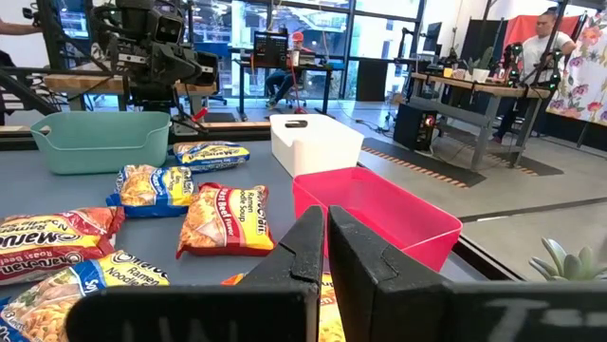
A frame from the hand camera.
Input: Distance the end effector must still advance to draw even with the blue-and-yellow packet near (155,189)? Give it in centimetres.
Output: 28.8 centimetres along the approach axis.
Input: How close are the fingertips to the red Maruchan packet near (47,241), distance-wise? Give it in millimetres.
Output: That's about 316 millimetres.
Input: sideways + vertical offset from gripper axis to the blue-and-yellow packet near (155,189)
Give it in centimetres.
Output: Move the gripper 21.1 centimetres to the left and 11.8 centimetres down.
